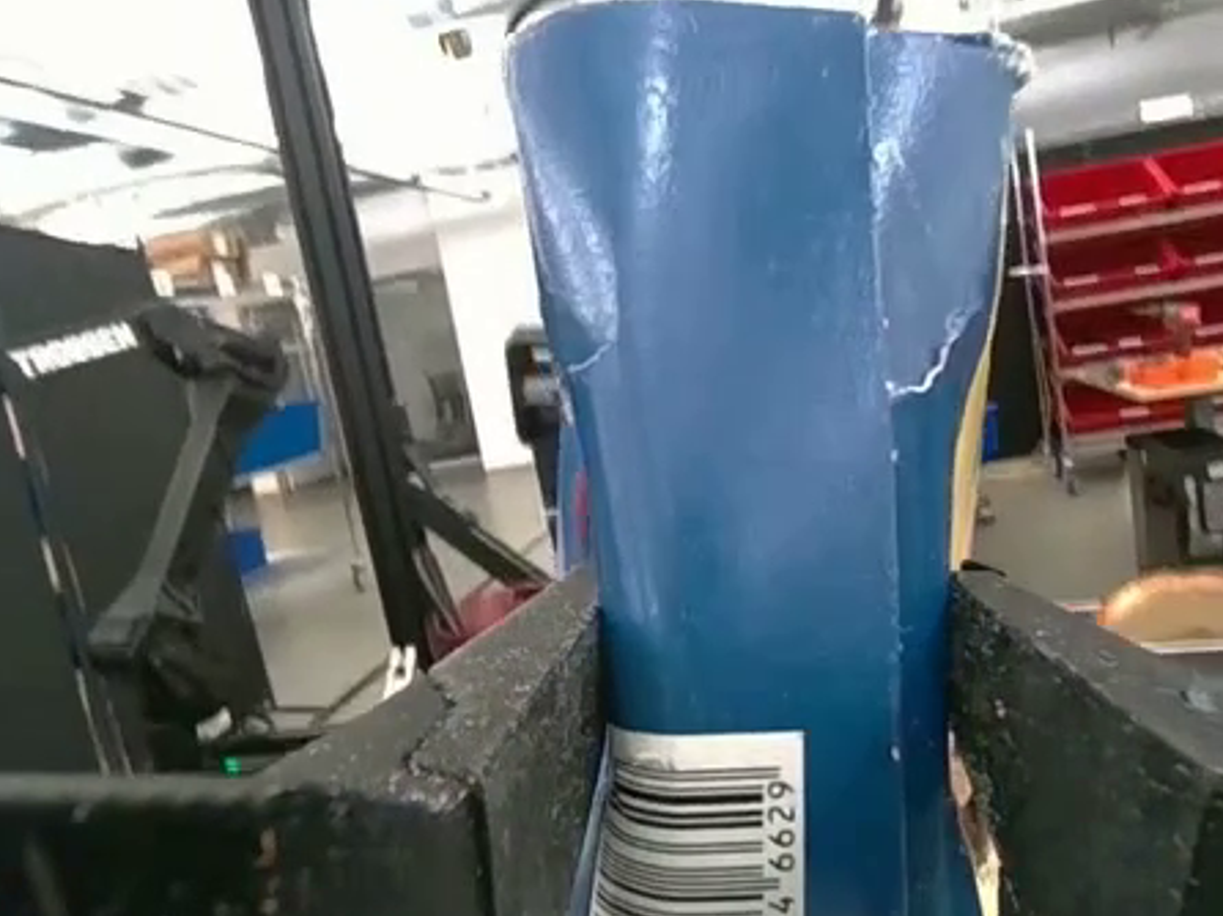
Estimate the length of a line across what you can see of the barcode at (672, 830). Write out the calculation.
True size ≈ 2.1 cm
Endpoints: (599, 830), (804, 830)
Apparent size = 804 − 599 = 205 px
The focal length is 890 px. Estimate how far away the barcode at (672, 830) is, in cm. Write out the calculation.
Distance = focal length × true size ÷ apparent size = 890 × 2.1 ÷ 205 = 9.1 cm
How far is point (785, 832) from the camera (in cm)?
8.9
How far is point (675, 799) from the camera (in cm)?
8.9
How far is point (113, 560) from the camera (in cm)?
254.2
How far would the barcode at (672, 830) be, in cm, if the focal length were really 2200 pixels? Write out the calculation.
Distance = focal length × true size ÷ apparent size = 2200 × 2.1 ÷ 205 = 22.5 cm
